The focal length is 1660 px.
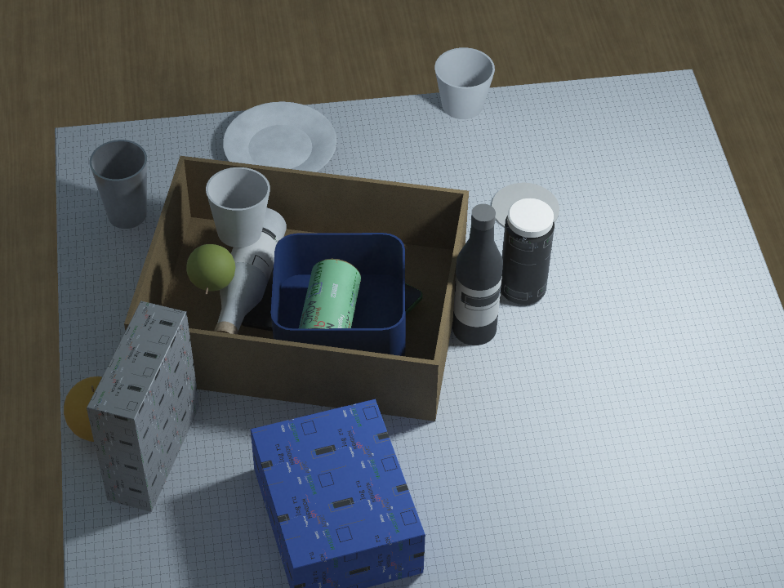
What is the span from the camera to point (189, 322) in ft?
7.352

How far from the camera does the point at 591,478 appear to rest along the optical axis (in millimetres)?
2090

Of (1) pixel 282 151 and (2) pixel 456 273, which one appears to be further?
(1) pixel 282 151

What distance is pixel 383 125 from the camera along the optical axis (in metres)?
2.490

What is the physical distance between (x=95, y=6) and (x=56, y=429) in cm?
124.6

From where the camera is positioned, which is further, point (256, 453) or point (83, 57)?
point (83, 57)

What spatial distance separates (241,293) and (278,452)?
0.265 m

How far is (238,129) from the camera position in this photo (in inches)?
96.96

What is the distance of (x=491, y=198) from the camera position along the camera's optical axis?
94.34 inches

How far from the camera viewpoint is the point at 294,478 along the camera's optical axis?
1.980 m

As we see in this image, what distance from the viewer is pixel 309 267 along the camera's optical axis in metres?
2.245

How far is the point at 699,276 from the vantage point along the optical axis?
7.566ft

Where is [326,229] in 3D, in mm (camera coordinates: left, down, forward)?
(93, -90, 2338)

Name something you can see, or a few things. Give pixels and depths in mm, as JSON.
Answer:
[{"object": "bin", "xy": [372, 294], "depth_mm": 2233}, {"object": "can", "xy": [331, 295], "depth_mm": 2145}]

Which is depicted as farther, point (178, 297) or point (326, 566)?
point (178, 297)

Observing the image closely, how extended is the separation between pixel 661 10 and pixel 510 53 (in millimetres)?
406

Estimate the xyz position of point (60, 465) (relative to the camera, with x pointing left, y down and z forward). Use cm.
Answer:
(63.2, 32.7, 315.4)

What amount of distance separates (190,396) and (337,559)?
322mm
